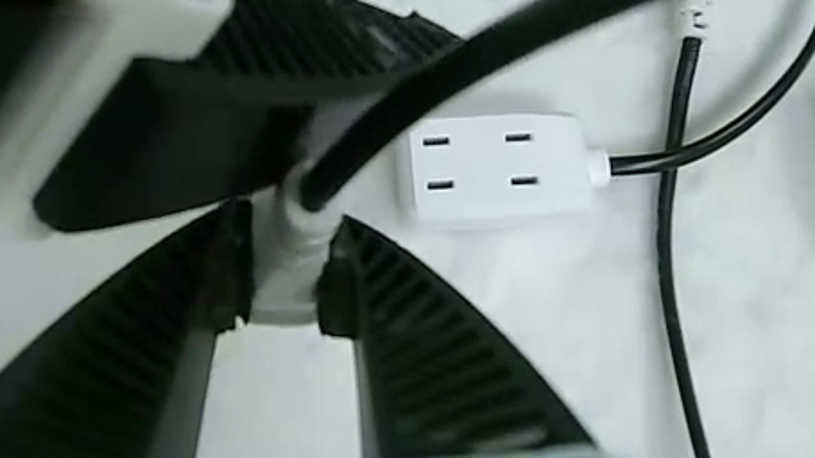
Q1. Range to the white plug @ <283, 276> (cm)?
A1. Estimated at 12.4 centimeters.

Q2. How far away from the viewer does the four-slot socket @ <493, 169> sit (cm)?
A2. About 21.9 centimeters from the camera.

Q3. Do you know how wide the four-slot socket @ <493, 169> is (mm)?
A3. The four-slot socket @ <493, 169>: about 29 millimeters.

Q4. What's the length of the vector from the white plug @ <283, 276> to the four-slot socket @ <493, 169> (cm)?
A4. That's roughly 11.0 centimeters.

